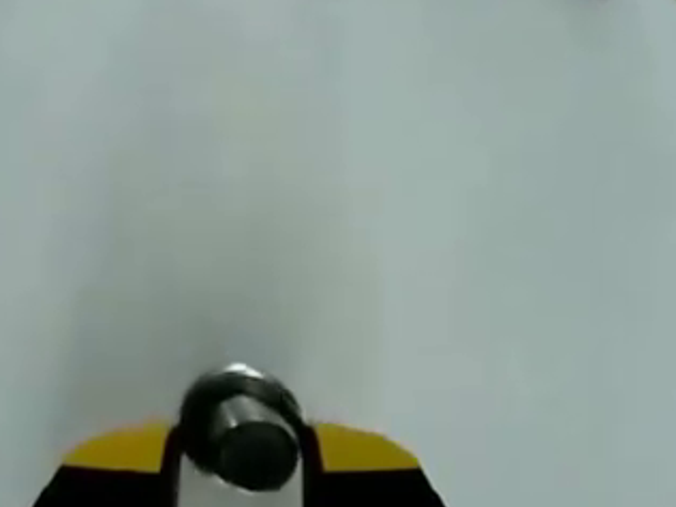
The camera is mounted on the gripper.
the depth at the point at (285, 88)?

179 millimeters

Report the depth value at the point at (232, 490).

139 millimeters

How much distance separates the camera from the point at (63, 157)?

146 millimeters

How far do you reckon the point at (508, 120) is from the point at (232, 490)?

202 millimeters

Can you estimate how far the point at (63, 157) is from the point at (499, 407)?

202 millimeters

From the camera's viewpoint, is the point at (508, 120) closer in than the point at (499, 407)? Return a boolean.

false

